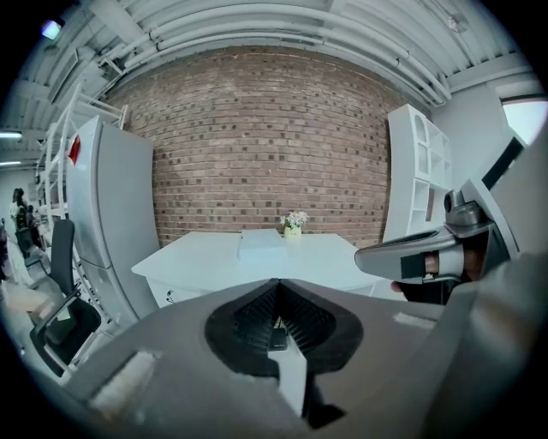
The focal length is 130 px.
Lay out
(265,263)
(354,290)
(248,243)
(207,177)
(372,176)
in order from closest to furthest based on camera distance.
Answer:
(354,290) < (265,263) < (248,243) < (207,177) < (372,176)

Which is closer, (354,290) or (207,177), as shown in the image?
(354,290)

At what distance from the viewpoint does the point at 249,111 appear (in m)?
0.803

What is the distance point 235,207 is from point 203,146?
0.534 m

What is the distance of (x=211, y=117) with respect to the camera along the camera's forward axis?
0.786 meters

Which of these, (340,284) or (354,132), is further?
(354,132)

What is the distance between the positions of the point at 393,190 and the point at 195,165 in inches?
66.06

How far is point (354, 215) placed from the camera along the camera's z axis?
1.030 metres

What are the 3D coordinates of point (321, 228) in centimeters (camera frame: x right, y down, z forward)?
(37.8, 9.3, 102.7)

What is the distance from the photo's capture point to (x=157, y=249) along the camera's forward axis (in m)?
0.845

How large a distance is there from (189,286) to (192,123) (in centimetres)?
111.8

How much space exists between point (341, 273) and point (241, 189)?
0.813m

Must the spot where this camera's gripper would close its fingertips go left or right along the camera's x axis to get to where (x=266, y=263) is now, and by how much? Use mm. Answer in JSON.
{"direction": "left", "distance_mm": 49}

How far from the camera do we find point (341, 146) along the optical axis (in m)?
0.906

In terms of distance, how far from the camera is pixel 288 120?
0.839 meters

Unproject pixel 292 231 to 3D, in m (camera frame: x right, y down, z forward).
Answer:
(0.116, 0.095, 0.879)

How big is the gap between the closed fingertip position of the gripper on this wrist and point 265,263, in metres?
0.502

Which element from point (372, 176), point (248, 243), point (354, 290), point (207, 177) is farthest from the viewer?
point (372, 176)

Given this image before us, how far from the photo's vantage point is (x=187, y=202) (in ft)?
2.954

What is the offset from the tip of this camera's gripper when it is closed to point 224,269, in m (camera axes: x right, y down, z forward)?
(-0.228, 0.174, 0.407)

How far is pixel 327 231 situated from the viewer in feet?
3.397

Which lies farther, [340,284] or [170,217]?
[170,217]

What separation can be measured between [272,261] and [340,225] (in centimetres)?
72.6

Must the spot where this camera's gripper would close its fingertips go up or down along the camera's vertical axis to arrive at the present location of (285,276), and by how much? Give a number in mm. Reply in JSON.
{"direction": "down", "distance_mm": 186}

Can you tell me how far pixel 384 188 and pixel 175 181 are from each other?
1827mm

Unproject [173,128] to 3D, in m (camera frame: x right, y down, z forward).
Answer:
(-0.831, -0.726, 0.764)

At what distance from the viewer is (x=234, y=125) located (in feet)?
2.678
